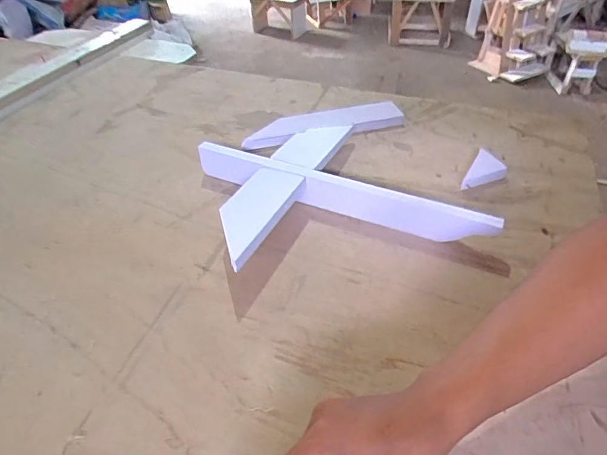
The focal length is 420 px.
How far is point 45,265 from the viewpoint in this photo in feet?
1.766

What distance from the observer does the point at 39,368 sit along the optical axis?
0.438m

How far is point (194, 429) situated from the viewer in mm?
387

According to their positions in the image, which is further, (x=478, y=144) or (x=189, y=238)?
(x=478, y=144)

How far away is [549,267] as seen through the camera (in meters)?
0.363

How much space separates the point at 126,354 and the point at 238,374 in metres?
0.123

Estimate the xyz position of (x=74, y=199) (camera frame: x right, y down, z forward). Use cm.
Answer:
(-34.4, -4.1, 63.4)

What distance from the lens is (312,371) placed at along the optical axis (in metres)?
0.429

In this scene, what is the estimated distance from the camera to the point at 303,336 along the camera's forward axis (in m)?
0.457

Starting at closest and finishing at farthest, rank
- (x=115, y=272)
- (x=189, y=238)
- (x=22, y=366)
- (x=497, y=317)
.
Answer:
(x=497, y=317) < (x=22, y=366) < (x=115, y=272) < (x=189, y=238)

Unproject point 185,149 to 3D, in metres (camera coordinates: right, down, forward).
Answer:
(-0.208, -0.138, 0.740)

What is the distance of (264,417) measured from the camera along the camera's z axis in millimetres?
394

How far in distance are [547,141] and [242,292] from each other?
1.926 feet

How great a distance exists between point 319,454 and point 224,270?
0.276m

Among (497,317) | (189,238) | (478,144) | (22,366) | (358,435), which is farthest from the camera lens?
(478,144)

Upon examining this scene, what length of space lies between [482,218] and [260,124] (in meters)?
0.461

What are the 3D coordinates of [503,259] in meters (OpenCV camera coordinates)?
(0.251, 0.041, 0.531)

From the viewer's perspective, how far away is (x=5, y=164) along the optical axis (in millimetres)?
707

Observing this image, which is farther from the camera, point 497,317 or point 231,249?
point 231,249

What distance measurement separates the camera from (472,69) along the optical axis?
2.566 m

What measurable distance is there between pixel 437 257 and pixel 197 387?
32.3 centimetres

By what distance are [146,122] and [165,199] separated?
261 mm
